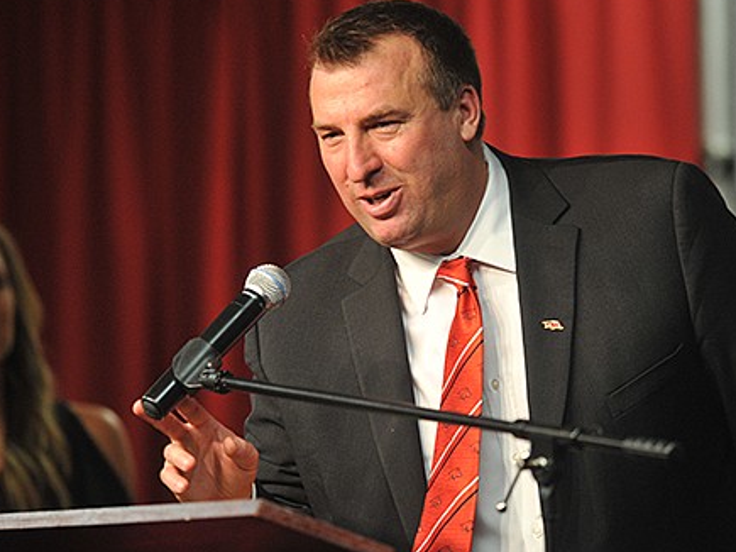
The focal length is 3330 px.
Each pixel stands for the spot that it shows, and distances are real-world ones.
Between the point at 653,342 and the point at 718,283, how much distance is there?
0.45 ft

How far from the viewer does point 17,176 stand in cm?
1126

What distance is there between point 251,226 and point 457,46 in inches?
198

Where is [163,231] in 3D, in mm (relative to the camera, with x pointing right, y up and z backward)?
(-669, 147, -10873)

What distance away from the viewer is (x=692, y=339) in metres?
5.20

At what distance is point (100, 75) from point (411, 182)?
583cm

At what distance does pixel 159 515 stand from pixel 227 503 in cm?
8

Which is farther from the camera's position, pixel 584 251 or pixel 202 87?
pixel 202 87

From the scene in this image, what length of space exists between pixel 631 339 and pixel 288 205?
17.9 ft

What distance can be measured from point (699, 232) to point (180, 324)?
5.63 meters

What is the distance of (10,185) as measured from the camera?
11.3m

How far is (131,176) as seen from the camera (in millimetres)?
10951

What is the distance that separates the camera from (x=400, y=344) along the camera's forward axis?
17.9 feet

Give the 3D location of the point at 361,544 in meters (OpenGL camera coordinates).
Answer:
(-0.01, -0.29, -3.59)

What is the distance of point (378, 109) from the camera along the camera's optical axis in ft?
17.4

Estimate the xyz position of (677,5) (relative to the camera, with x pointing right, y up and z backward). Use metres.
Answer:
(0.89, 0.78, -9.58)

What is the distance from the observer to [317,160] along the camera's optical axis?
10.5m

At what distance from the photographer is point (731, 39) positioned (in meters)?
9.16

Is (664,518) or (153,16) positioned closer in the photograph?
(664,518)

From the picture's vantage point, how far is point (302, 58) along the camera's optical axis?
10547mm

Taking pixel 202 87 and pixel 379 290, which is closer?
pixel 379 290
